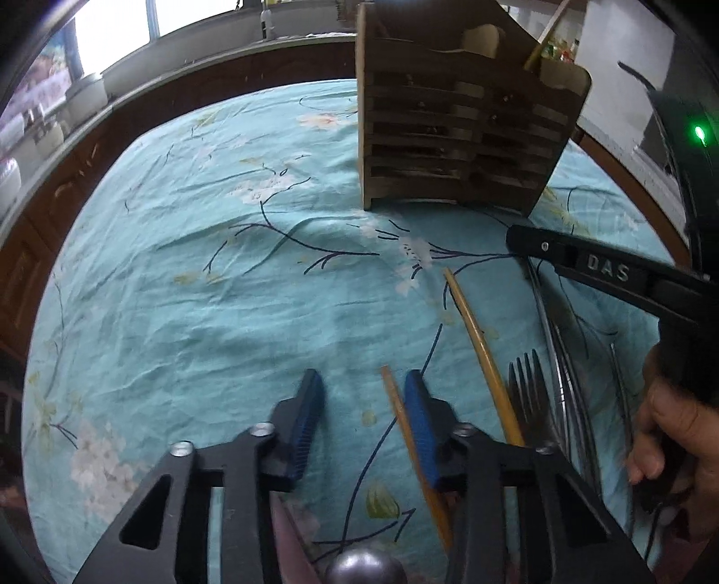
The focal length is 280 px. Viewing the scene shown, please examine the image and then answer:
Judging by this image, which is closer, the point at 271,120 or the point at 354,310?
the point at 354,310

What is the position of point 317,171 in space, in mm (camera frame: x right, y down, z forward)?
(-38, -110, 204)

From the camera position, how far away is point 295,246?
0.523ft

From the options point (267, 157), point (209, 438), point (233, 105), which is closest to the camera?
point (209, 438)

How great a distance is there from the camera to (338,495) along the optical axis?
0.098m

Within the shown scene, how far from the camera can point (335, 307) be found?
0.141 m

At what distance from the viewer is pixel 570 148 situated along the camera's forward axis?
0.963ft

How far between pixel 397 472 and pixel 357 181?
19.2 centimetres

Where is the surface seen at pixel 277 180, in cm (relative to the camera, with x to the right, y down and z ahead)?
(-7.0, -10.2, 19.8)

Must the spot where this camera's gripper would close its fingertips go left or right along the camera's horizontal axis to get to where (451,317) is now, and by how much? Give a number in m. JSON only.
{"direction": "right", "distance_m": 0.046}

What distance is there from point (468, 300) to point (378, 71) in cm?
13.4

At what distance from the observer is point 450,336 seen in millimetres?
134

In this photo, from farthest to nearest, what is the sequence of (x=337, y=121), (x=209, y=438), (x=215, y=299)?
(x=337, y=121)
(x=215, y=299)
(x=209, y=438)

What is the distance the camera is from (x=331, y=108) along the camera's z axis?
284mm

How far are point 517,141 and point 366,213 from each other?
0.381ft

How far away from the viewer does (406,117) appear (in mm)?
127

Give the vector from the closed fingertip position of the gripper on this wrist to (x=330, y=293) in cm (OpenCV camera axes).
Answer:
(-1.7, -4.2, 1.5)

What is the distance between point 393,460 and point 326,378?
4.8 centimetres

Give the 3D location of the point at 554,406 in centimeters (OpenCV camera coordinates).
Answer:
(10.2, 5.3, 11.5)

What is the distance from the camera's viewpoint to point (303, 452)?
7.8 cm

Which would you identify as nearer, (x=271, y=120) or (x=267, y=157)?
(x=267, y=157)

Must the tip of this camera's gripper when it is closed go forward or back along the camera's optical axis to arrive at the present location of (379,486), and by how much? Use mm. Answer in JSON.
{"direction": "back", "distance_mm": 31}

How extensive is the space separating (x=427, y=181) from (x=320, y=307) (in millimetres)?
108

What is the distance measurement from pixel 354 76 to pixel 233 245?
48.21 inches

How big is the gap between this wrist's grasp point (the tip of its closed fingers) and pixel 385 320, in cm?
3.1

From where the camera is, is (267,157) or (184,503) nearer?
(184,503)

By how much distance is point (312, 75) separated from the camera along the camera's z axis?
2.821 ft
